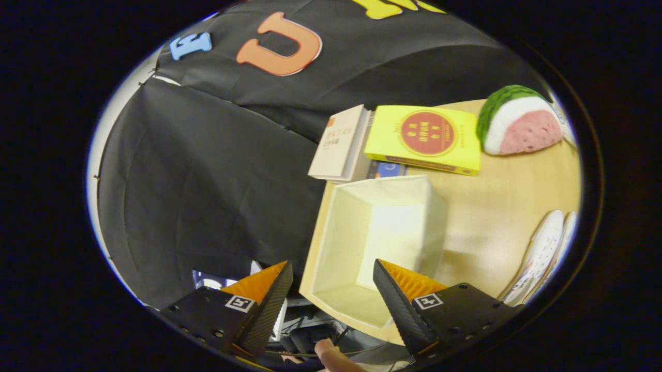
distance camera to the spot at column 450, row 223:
0.29 m
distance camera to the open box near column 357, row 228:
0.40 m
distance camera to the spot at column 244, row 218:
0.81 m
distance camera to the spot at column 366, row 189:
0.34 m
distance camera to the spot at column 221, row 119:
0.63 m
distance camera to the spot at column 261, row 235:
0.87 m
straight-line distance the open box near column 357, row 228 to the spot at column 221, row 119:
0.86 m
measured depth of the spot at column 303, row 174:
0.94 m
